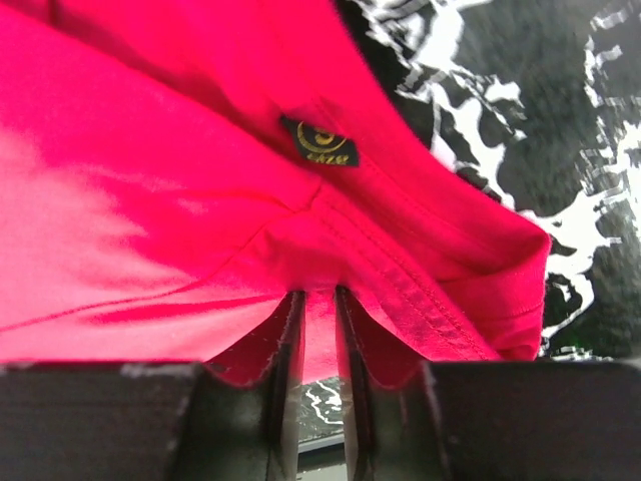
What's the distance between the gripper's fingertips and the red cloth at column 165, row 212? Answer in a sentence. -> Measured from the fingertips, the red cloth is 6.2 centimetres away.
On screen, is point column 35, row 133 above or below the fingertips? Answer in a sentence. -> Point column 35, row 133 appears above the fingertips in the camera image.
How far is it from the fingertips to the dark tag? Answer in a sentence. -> The straight-line distance between the gripper tips and the dark tag is 6.1 centimetres.
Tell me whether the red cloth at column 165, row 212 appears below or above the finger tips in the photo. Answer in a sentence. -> In the photo, the red cloth at column 165, row 212 is above the finger tips.
